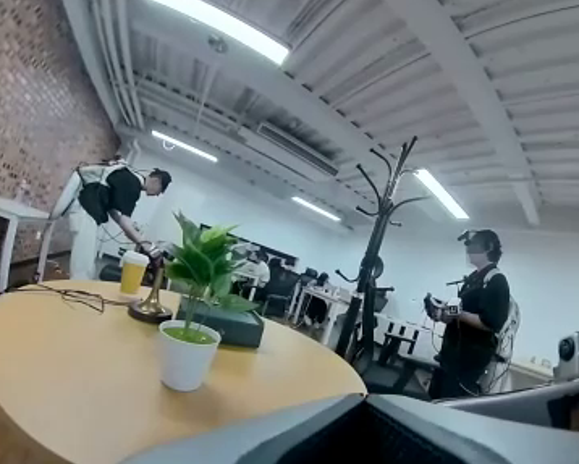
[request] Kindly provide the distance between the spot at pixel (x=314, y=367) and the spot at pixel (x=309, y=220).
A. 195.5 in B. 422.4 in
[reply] A.
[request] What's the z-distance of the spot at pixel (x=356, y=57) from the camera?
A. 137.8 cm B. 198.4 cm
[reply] B.
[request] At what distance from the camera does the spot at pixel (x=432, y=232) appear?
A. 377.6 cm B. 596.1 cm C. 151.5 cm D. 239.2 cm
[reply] A.
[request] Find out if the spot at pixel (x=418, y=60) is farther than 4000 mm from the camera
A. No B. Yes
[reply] A.
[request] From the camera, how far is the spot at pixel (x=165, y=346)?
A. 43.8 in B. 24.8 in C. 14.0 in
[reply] C.
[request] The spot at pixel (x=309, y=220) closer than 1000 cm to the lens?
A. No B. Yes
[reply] B.
